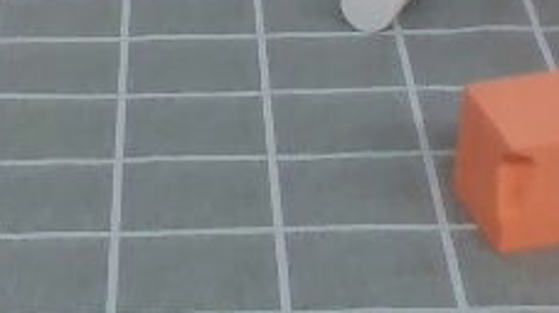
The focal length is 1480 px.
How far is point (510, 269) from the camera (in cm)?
42.8
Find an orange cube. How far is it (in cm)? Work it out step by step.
Position in the image: (545, 141)
Opposite edges: (532, 74), (556, 242)
Apparent size = √((556 - 532)² + (242 - 74)²) = 170 px
Actual size ≈ 5.0 cm
Distance = focal length · actual size / apparent size = 1480 · 5.0 / 170 = 43.5 cm
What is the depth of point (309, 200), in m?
0.456
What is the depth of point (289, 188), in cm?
46.2
